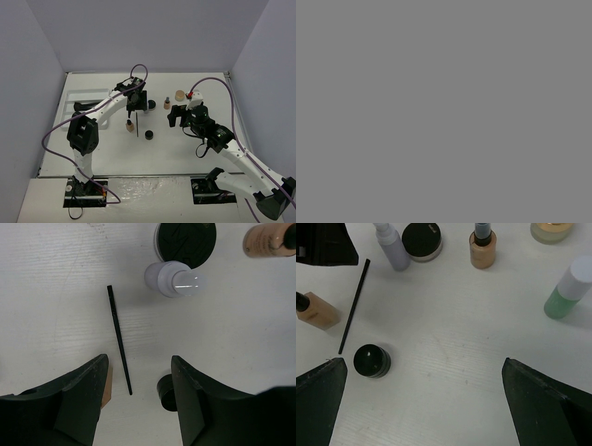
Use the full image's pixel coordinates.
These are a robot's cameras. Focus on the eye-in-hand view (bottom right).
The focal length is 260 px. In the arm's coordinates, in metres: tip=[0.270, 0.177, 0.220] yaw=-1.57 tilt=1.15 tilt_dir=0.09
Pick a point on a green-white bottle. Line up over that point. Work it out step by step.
Green-white bottle: pixel (571, 288)
Where the gripper would land: (457, 387)
Error right in the image ≈ 0.128 m
Error up in the image ≈ 0.091 m
Image right, in the arm's axes = (cos(yaw), sin(yaw)) = (cos(-1.57), sin(-1.57)) = (0.001, -1.000)
Image up, in the arm's axes = (-sin(yaw), cos(yaw)) = (1.000, 0.001)
Move = error right × image right + error up × image up = 0.128 × (0.001, -1.000) + 0.091 × (1.000, 0.001) = (0.091, -0.128) m
Target = tip + move = (0.270, 0.177) + (0.091, -0.128) = (0.361, 0.049) m
Distance to move = √(0.091² + (-0.128)²) = 0.157 m
Lined up before moving (within 0.02 m)? 0.157 ≥ 0.02, so no
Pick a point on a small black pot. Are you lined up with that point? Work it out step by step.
Small black pot: pixel (371, 360)
Where the gripper would land: (457, 387)
Error right in the image ≈ -0.113 m
Error up in the image ≈ 0.035 m
Image right, in the arm's axes = (cos(yaw), sin(yaw)) = (cos(-1.57), sin(-1.57)) = (0.001, -1.000)
Image up, in the arm's axes = (-sin(yaw), cos(yaw)) = (1.000, 0.001)
Move = error right × image right + error up × image up = -0.113 × (0.001, -1.000) + 0.035 × (1.000, 0.001) = (0.035, 0.113) m
Target = tip + move = (0.270, 0.177) + (0.035, 0.113) = (0.305, 0.290) m
Distance to move = √(0.035² + 0.113²) = 0.118 m
Lined up (within 0.02 m)? 0.118 ≥ 0.02, so no
